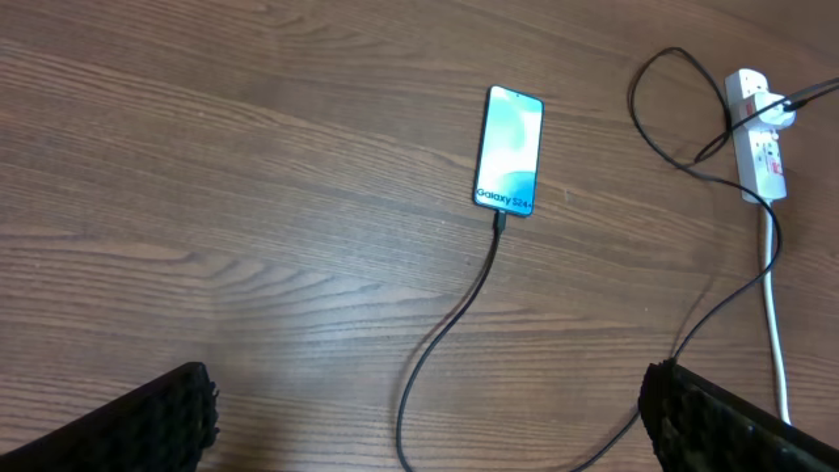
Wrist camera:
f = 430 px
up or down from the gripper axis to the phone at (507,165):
Down
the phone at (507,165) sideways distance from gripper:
Right by 10 centimeters
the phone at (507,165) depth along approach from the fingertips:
42 centimeters
